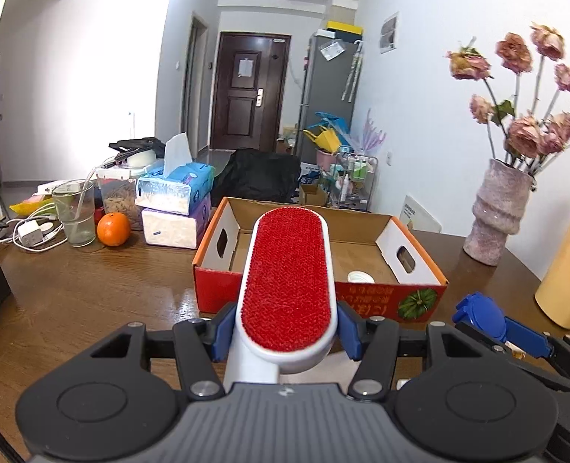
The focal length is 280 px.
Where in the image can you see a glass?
(74, 213)

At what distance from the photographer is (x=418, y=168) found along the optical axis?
4.579 ft

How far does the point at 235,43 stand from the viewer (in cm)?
373.0

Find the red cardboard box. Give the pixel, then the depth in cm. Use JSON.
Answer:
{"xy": [363, 295], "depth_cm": 31.7}

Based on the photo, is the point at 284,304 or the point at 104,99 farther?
the point at 104,99

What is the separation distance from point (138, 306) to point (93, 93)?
290.5 cm

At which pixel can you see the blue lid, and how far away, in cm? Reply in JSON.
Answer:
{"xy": [480, 316], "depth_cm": 16.1}

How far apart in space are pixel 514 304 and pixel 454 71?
449 mm

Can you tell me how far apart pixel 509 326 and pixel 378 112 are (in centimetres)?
222.1

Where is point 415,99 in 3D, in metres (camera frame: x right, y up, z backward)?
(0.791, 0.806, -1.416)

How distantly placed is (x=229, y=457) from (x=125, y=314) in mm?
332

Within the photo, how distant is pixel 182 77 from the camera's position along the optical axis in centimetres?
279.3

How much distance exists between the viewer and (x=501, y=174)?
17.99 inches

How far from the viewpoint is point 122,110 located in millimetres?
2191

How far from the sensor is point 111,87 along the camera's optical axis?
2.07m

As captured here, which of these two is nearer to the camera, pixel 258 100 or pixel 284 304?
pixel 284 304

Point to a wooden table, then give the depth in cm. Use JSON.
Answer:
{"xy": [84, 288], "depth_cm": 32.2}

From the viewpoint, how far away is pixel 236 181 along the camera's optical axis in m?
1.73

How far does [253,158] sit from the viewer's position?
173.5 cm

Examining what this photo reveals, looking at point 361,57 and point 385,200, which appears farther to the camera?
point 361,57

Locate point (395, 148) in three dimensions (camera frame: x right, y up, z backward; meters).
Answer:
(0.742, 0.562, -1.703)
